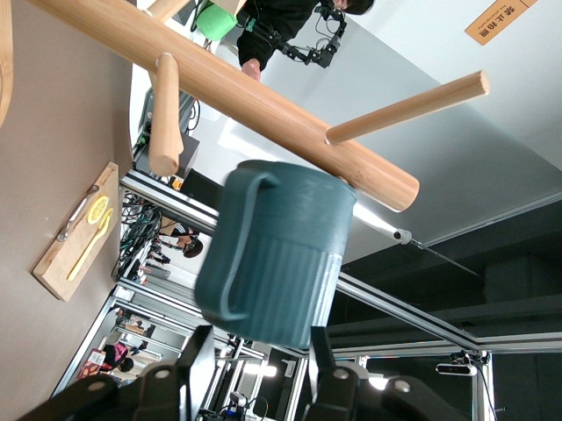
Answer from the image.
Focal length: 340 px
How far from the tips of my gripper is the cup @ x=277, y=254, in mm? I'd put it at 43 mm.
